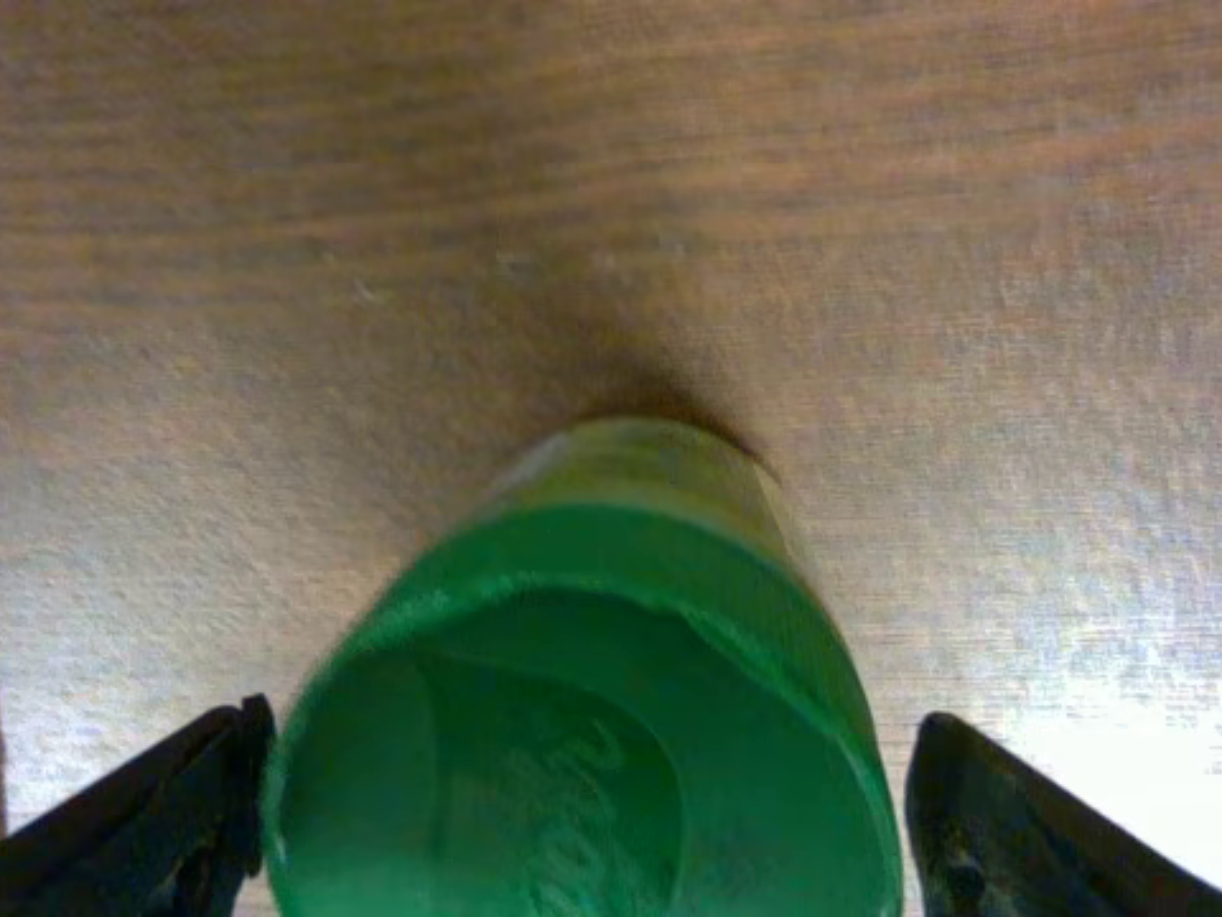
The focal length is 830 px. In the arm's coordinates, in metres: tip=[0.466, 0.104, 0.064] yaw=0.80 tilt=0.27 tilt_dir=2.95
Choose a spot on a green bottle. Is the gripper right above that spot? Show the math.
Green bottle: at (581, 747)
Spot straight below the gripper: (568, 758)
Error right in the picture ≈ 0.004 m
Error up in the picture ≈ 0.011 m
Picture right, in the arm's axes = (cos(yaw), sin(yaw)) = (cos(0.80), sin(0.80)) = (0.697, 0.717)
Picture up, in the arm's axes = (-sin(yaw), cos(yaw)) = (-0.717, 0.697)
Move = error right · picture right + error up · picture up = 0.004 · (0.697, 0.717) + 0.011 · (-0.717, 0.697) = (-0.005, 0.011) m
Goal = tip + move = (0.466, 0.104) + (-0.005, 0.011) = (0.461, 0.115) m
Length of the move = √((-0.005)² + 0.011²) = 0.012 m
Lined up (within 0.02 m)? 0.012 < 0.02, so yes
